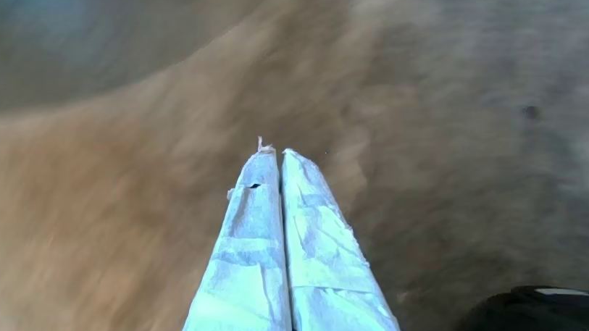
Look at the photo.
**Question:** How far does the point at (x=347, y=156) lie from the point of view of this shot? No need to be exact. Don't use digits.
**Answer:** Fifty-eight centimetres.

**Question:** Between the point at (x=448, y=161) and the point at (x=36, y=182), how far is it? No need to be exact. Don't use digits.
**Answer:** Fifty centimetres.

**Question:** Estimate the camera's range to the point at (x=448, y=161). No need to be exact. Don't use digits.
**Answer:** Fifty-nine centimetres.

